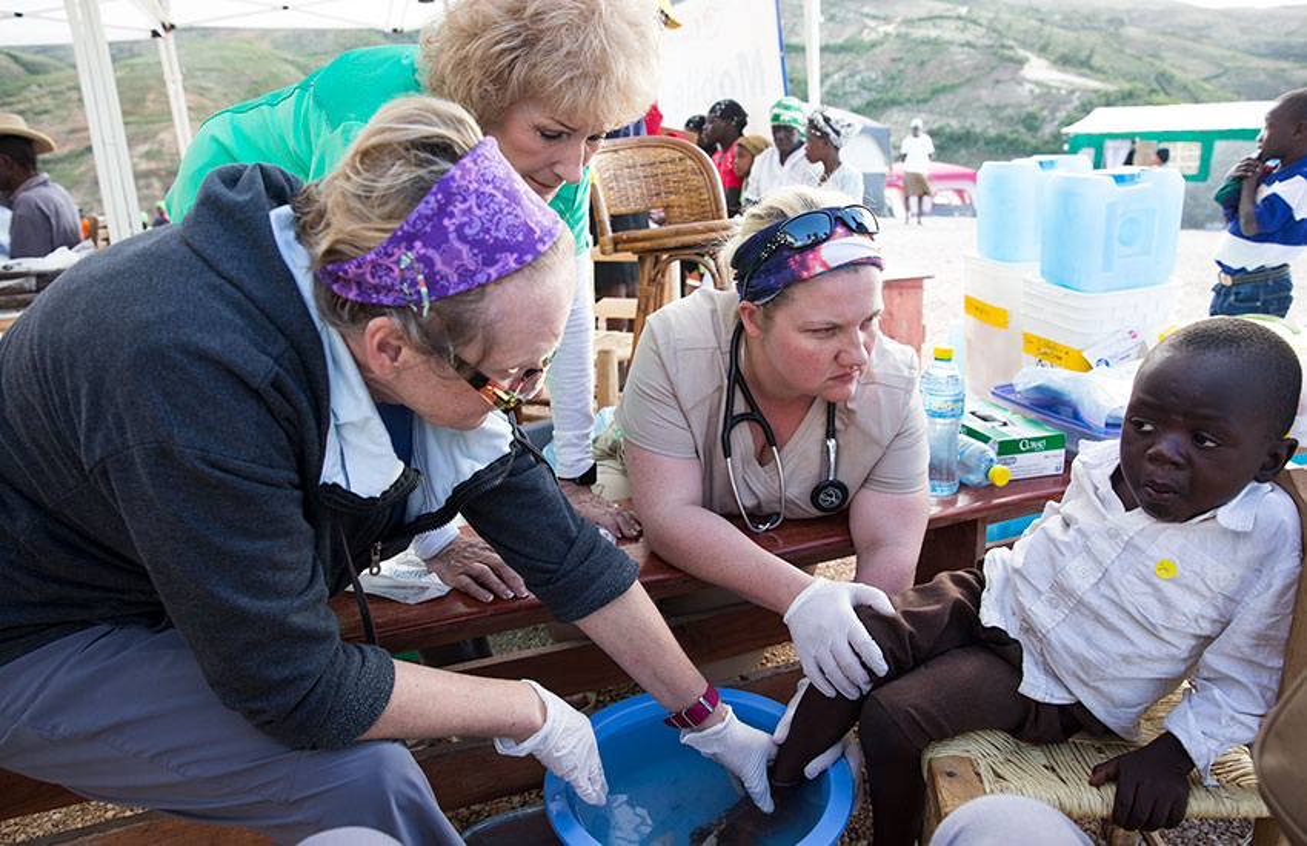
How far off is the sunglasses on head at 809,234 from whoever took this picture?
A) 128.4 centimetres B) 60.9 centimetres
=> A)
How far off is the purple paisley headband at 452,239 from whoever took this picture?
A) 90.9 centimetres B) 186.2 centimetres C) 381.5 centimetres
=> A)
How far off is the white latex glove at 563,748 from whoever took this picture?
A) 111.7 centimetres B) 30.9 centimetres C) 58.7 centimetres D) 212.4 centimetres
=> A)
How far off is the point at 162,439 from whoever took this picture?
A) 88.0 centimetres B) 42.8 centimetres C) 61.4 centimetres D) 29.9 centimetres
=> A)
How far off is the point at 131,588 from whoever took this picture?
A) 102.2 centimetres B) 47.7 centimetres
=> A)
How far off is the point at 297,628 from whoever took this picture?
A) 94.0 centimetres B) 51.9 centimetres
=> A)
